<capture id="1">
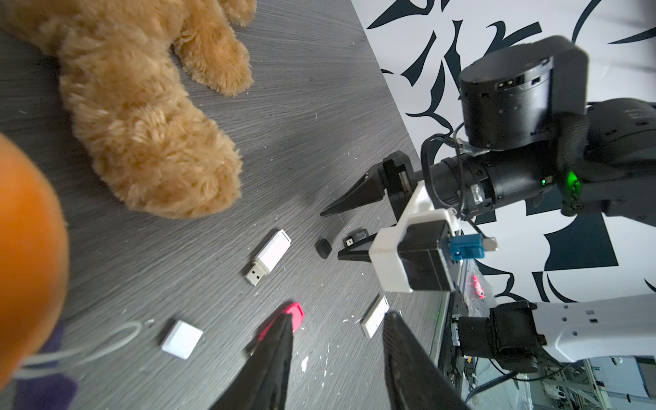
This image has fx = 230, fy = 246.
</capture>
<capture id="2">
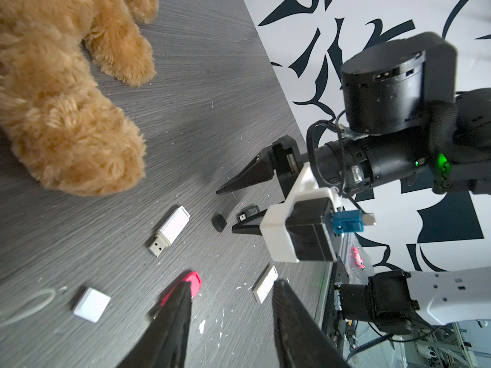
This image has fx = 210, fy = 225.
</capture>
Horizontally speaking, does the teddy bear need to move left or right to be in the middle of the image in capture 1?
Right.
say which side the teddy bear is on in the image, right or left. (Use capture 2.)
Left.
